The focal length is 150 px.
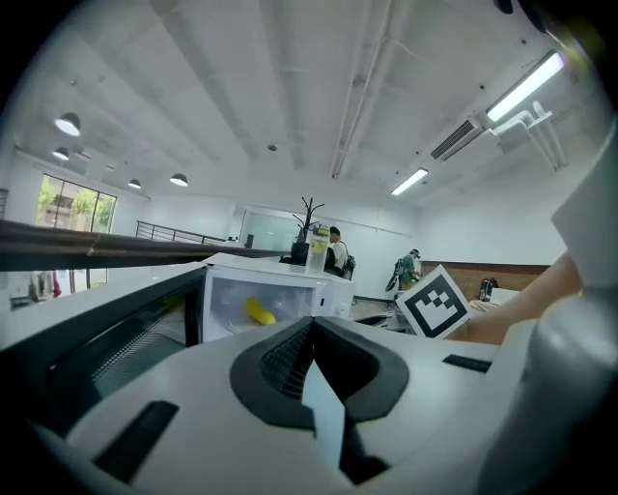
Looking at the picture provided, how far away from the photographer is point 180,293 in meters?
0.187

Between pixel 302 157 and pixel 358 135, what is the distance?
173.5 centimetres

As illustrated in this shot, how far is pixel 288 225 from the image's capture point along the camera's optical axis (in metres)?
4.808

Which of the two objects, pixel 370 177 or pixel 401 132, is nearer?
pixel 401 132

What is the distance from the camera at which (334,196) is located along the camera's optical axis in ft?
12.976

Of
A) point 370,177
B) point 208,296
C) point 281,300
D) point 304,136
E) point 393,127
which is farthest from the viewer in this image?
point 370,177

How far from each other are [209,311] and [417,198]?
191.31 inches

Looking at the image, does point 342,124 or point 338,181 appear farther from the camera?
point 338,181

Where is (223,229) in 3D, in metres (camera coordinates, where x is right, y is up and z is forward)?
(-2.607, 0.516, 4.036)

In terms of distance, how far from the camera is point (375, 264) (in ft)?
12.790

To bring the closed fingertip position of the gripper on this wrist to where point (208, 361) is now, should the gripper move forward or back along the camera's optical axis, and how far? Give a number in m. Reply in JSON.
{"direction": "back", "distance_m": 0.054}

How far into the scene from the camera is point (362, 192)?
3915 millimetres

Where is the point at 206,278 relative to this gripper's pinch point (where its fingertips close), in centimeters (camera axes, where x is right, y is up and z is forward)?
(-24.9, -2.2, 18.5)

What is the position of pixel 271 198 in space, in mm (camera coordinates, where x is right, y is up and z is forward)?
(-1091, 1384, 4024)

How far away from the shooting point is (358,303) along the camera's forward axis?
3446mm

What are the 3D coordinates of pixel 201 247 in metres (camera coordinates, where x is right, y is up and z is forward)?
(-0.479, -0.006, 0.561)

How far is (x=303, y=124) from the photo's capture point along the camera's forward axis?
2.403m

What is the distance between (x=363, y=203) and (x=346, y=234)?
102.8 cm

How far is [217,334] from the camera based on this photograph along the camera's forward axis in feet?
1.092

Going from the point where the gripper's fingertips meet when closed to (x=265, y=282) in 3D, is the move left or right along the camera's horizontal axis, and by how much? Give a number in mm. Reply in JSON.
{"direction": "left", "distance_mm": 122}

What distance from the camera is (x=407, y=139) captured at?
199.1 centimetres

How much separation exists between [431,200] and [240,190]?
18.050 ft

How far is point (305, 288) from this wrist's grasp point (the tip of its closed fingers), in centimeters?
37.1

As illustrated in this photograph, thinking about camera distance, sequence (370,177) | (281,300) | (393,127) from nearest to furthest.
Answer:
(281,300), (393,127), (370,177)

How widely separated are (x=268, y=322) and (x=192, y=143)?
479.8cm

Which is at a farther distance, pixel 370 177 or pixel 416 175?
pixel 370 177

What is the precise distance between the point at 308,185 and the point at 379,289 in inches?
142.72
